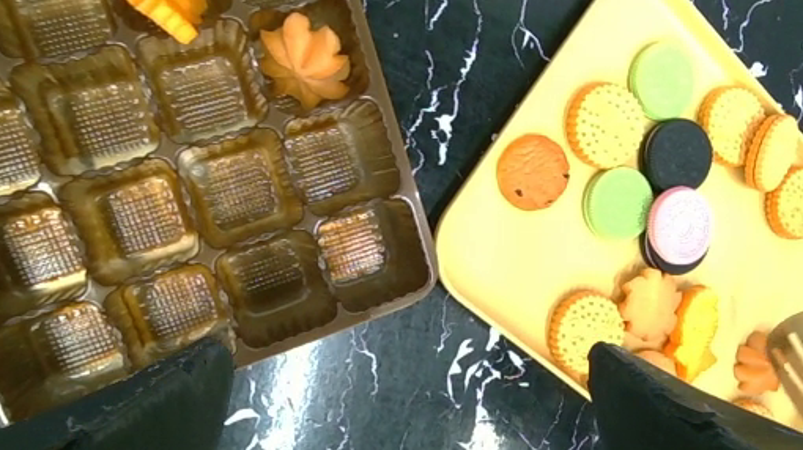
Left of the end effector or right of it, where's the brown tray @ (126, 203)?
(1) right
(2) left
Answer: (2)
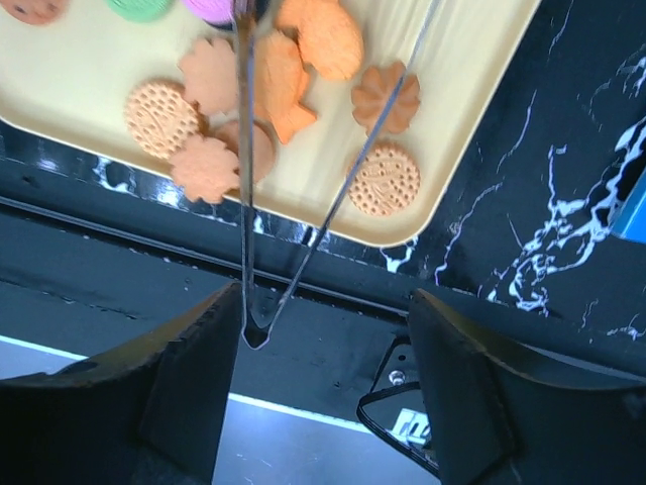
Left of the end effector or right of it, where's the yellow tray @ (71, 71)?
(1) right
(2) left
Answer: (2)
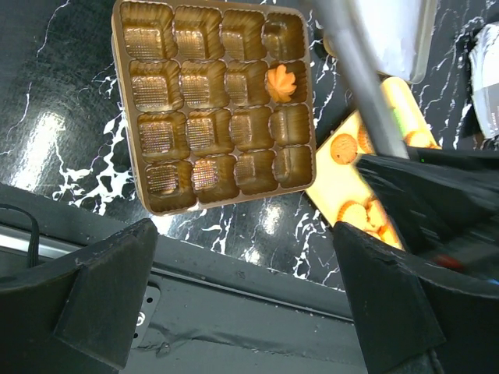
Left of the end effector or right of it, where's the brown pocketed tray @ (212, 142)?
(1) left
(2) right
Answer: (1)
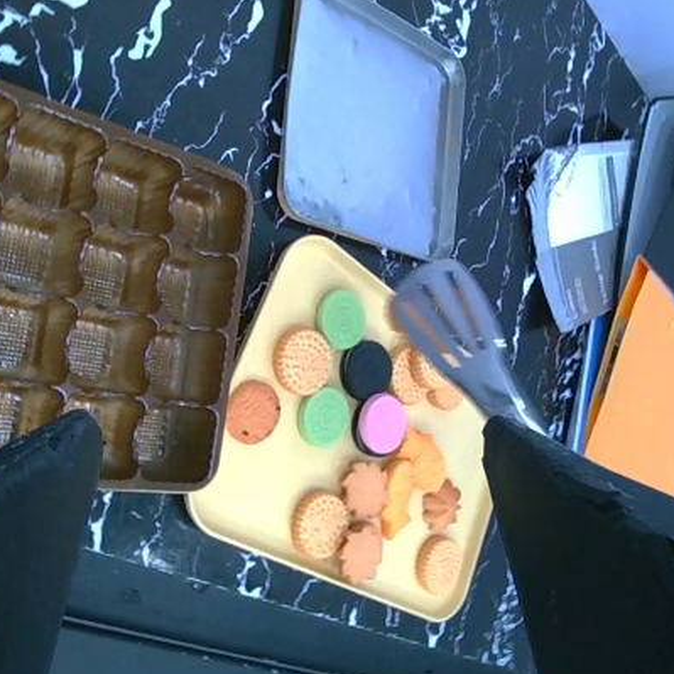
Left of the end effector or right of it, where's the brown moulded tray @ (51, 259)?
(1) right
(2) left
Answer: (2)
